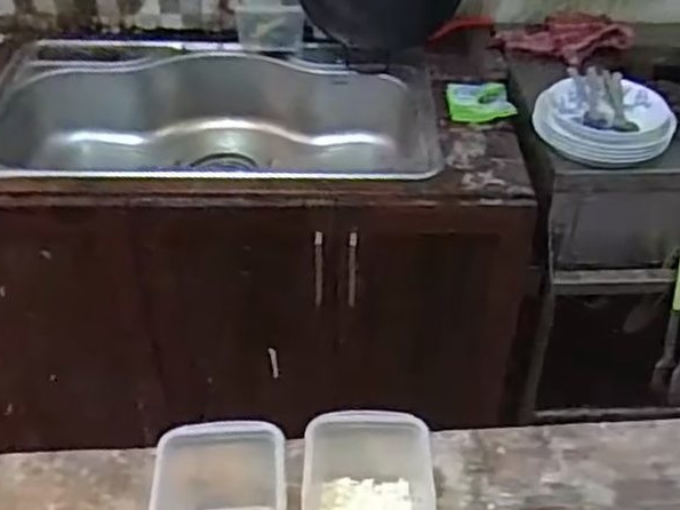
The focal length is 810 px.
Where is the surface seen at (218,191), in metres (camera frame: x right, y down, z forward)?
(-0.197, -0.103, 1.334)

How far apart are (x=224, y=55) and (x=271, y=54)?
0.321ft

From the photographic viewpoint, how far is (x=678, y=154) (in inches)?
51.78

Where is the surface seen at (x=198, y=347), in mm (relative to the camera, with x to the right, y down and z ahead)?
(-264, 172, 1529)

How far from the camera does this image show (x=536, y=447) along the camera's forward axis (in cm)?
78.7

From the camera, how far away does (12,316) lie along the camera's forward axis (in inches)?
58.00

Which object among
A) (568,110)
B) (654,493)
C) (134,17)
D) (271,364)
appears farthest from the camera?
(134,17)

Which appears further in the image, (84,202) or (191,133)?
(191,133)

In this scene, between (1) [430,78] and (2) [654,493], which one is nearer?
(2) [654,493]

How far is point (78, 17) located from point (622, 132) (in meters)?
1.126

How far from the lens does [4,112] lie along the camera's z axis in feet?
4.961

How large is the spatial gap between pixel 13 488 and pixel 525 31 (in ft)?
4.145

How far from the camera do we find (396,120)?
5.444 feet

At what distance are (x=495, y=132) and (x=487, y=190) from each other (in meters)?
0.179

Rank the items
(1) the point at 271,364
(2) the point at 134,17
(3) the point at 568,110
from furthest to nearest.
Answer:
(2) the point at 134,17 → (1) the point at 271,364 → (3) the point at 568,110

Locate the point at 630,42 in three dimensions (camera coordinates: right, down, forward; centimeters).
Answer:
(56.3, -41.1, 156.0)

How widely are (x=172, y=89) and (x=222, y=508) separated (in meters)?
1.171

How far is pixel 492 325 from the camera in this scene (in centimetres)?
139.4

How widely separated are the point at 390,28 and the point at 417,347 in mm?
626

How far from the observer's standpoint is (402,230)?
1318 millimetres

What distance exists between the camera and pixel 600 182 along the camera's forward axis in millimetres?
1323

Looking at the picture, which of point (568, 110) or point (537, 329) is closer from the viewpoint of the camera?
point (568, 110)

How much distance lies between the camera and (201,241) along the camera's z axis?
54.99 inches
